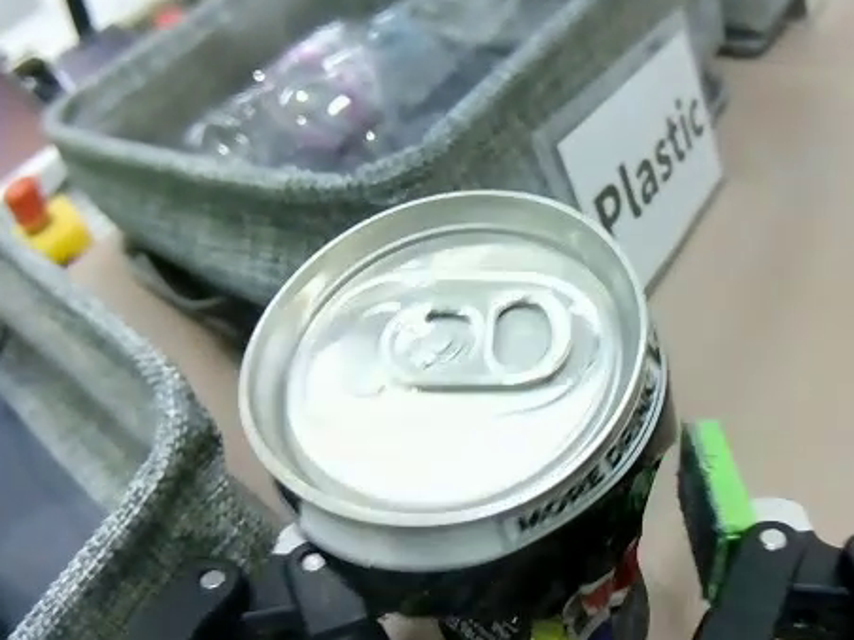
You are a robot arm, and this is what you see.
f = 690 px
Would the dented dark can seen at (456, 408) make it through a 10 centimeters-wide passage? yes
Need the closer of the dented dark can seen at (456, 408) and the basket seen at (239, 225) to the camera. The dented dark can.
